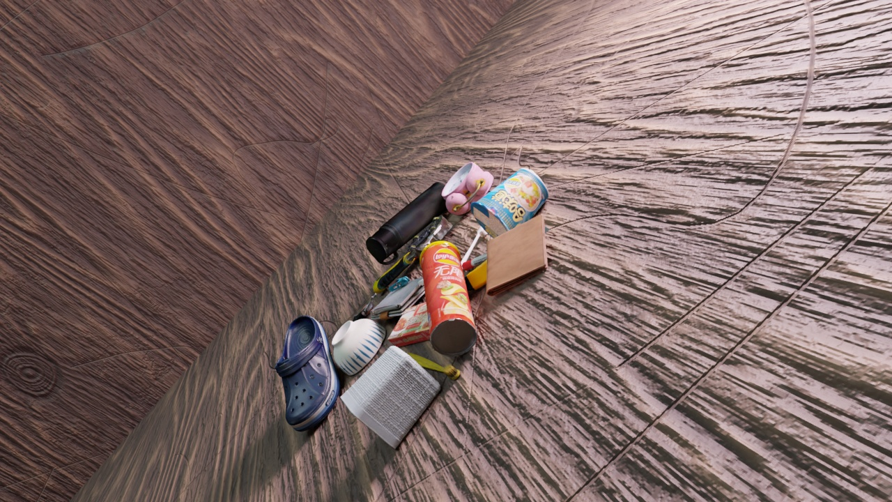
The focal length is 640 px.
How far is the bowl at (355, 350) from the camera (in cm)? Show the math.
Edge pixels: (376, 321), (339, 368)
True size across the line of sight: about 11.7 cm
Apparent size = sqrt((376 - 339)^2 + (368 - 321)^2) = 60 px
Distance from the camera = focal length * true size / apparent size = 640 * 11.7 / 60 = 124.8 cm
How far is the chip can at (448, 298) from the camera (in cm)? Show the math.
Edge pixels: (441, 240), (455, 356)
True size across the line of sight: about 18.4 cm
Apparent size = sqrt((455 - 441)^2 + (356 - 240)^2) = 117 px
Distance from the camera = focal length * true size / apparent size = 640 * 18.4 / 117 = 100.6 cm
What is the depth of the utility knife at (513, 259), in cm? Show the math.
Edge pixels: (541, 215), (489, 293)
True size across the line of sight: about 15.1 cm
Apparent size = sqrt((541 - 489)^2 + (293 - 215)^2) = 94 px
Distance from the camera = focal length * true size / apparent size = 640 * 15.1 / 94 = 102.8 cm
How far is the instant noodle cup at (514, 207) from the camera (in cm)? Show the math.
Edge pixels: (481, 226), (542, 181)
True size across the line of sight: about 13.0 cm
Apparent size = sqrt((542 - 481)^2 + (226 - 181)^2) = 76 px
Distance from the camera = focal length * true size / apparent size = 640 * 13.0 / 76 = 109.5 cm
